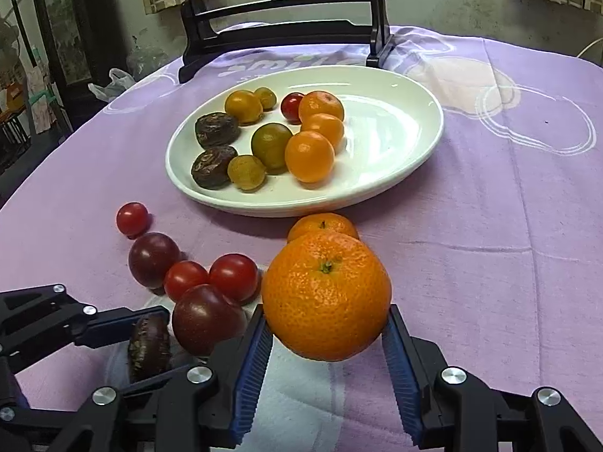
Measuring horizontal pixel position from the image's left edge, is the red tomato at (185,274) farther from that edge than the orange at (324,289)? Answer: No.
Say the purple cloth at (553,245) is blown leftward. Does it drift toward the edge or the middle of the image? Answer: The middle.
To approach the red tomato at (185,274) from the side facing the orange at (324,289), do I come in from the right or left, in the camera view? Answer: Right.
